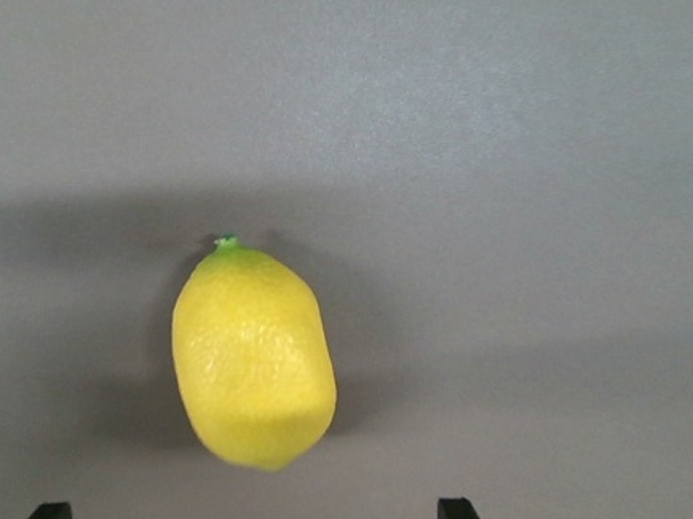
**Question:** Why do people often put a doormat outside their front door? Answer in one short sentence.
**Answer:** A doormat lets people wipe dirt off their shoes before going inside.

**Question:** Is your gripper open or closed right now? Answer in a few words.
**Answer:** It is open.

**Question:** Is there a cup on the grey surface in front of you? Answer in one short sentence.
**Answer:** No, there is no cup on the surface.

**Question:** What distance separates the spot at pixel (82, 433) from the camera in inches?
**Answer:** 10.6

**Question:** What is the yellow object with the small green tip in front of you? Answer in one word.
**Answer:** Lemon

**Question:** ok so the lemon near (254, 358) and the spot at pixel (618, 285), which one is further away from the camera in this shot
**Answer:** spot at pixel (618, 285)

